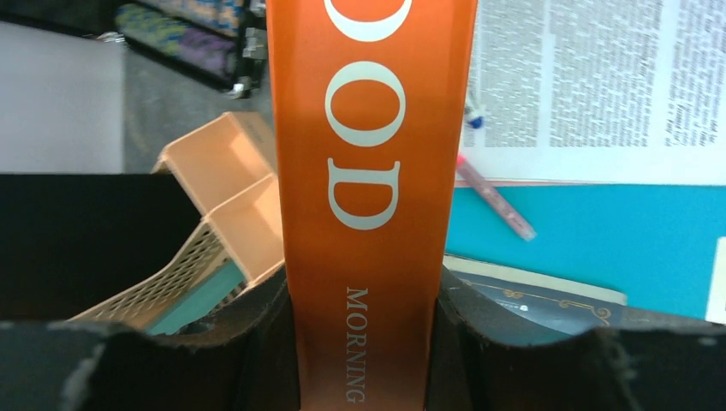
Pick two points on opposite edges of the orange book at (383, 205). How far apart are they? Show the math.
Real size ≈ 3.8 cm
Edge pixels: (282, 205), (449, 205)
Size in pixels = 449 - 282 = 167 px
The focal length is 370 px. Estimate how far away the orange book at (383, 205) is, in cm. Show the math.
Distance = focal length * real size / size in pixels = 370 * 3.8 / 167 = 8.4 cm
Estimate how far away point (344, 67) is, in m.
0.072
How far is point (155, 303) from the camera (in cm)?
47.4
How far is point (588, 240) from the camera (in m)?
0.276
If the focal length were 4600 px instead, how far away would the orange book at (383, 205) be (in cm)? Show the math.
Distance = focal length * real size / size in pixels = 4600 * 3.8 / 167 = 104.7 cm
